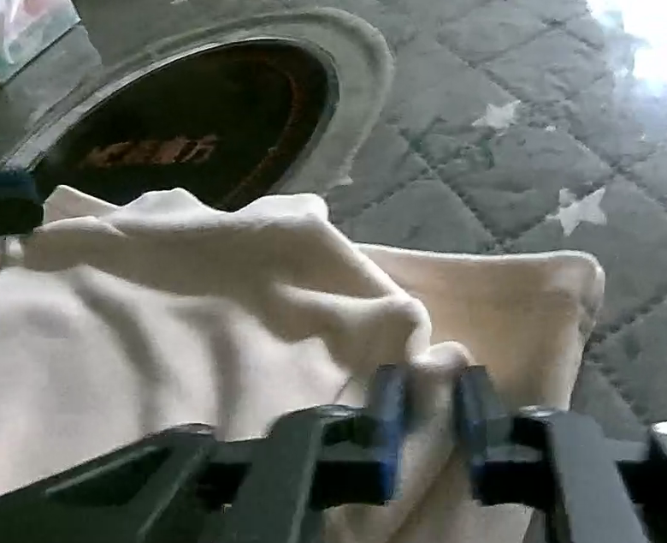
Estimate depth: the spot at pixel column 614, row 355. Answer: 0.168 metres
If I'm looking through this camera, how far away is the spot at pixel column 182, row 474? Answer: 0.080 metres
Now find how far the spot at pixel column 622, row 467 is from the spot at pixel column 532, row 388. Answer: 0.071 metres
Based on this photo, what's the distance between the spot at pixel column 182, row 474 and the spot at pixel column 439, row 516? Answer: 0.078 metres
